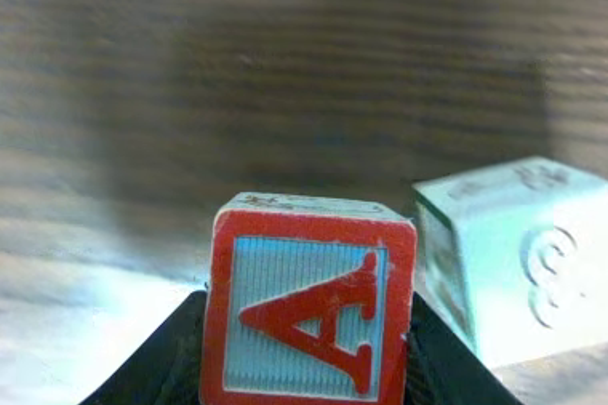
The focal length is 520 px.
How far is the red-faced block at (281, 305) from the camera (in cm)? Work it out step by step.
Actual size ≈ 2.9 cm
Opposite edges: (208, 299), (409, 316)
Size in pixels = √((409 − 208)² + (316 − 299)²) = 202 px
Depth = focal length × actual size / size in pixels = 520 × 2.9 / 202 = 7.5 cm
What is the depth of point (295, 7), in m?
0.115
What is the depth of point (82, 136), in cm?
11.7
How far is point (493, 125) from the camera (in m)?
0.120
